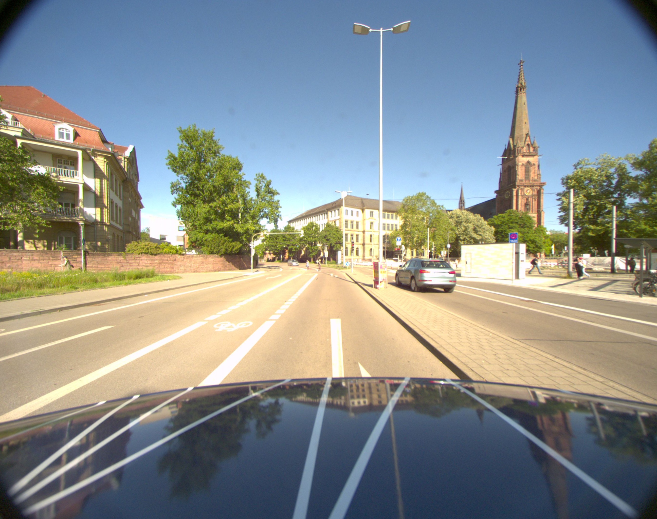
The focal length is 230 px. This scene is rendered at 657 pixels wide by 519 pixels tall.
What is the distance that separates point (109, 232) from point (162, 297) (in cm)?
2855

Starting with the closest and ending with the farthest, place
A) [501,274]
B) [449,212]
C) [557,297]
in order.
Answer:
[557,297], [501,274], [449,212]

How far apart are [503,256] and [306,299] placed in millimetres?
16272

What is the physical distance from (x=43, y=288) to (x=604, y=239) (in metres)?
71.7

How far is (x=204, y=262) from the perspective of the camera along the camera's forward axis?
28807 mm

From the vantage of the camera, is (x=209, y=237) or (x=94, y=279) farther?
(x=209, y=237)

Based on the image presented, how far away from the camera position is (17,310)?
7.92 metres

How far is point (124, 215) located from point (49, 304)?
40180mm

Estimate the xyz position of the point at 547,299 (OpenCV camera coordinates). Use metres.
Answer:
(9.19, 1.59, 9.73)

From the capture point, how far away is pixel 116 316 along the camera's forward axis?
24.7 ft

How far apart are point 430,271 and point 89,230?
39.8 m

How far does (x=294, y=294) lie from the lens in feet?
38.1

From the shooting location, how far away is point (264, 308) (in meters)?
8.29

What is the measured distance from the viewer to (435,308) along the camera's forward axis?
304 inches

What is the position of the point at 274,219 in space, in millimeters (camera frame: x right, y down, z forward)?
(-8432, -6398, 34866)

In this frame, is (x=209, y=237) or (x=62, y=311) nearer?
(x=62, y=311)

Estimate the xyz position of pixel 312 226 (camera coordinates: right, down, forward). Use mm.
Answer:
(-5986, -12203, 79944)

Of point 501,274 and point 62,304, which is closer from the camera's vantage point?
point 62,304

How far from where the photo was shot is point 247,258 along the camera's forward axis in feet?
125

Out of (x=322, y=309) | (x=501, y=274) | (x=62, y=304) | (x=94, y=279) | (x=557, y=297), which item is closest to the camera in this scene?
(x=322, y=309)

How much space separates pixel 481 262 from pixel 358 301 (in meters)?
14.9

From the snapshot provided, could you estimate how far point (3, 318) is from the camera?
699cm

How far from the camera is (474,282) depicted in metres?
16.4
